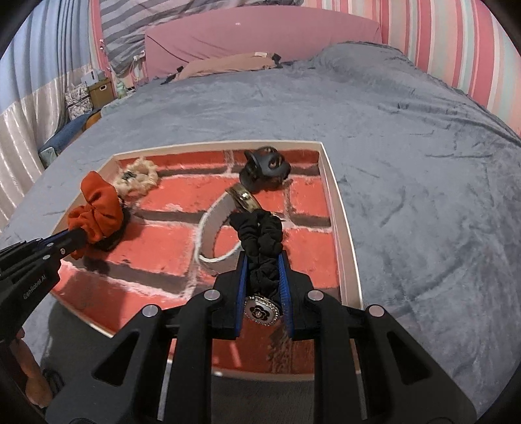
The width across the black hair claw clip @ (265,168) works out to 6 centimeters.
